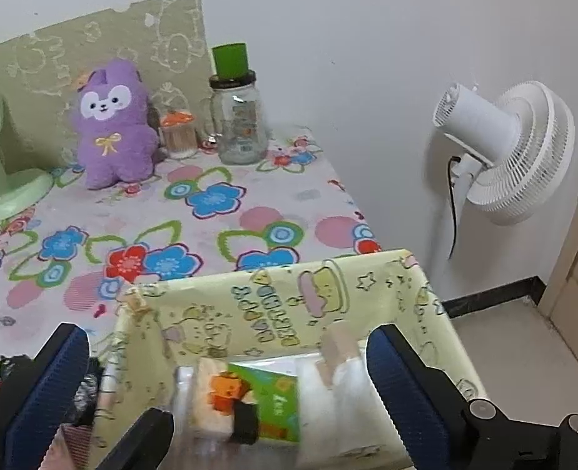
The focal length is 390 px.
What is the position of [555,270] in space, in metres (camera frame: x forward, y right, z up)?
(1.128, 0.956, -0.127)

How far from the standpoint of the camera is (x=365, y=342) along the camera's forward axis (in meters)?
0.294

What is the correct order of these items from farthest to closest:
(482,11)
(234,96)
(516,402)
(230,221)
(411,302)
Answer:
1. (516,402)
2. (482,11)
3. (234,96)
4. (230,221)
5. (411,302)

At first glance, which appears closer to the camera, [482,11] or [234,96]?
[234,96]

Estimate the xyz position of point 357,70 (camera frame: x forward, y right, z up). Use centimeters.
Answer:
(69.4, 14.2, 31.5)

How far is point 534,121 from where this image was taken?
566 mm

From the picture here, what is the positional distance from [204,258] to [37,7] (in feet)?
1.849

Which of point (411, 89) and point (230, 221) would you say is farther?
point (411, 89)

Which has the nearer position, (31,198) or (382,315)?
(382,315)

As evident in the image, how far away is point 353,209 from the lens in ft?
1.596

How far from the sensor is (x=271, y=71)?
666mm

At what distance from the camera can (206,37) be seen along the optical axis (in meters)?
0.608

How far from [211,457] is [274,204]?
13.22 inches

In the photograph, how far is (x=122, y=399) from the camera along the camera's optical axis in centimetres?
18.2

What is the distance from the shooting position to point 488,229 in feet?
3.424

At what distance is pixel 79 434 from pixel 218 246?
0.256 meters

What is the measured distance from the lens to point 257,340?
0.274 m

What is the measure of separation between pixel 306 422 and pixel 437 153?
2.467 ft

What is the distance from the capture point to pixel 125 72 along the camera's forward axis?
1.898 ft

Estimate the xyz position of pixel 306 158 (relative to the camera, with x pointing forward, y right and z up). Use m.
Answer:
(0.611, 0.030, 0.123)

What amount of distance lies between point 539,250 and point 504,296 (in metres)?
0.223

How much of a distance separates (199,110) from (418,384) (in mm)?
684

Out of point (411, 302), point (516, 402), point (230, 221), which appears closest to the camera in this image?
point (411, 302)
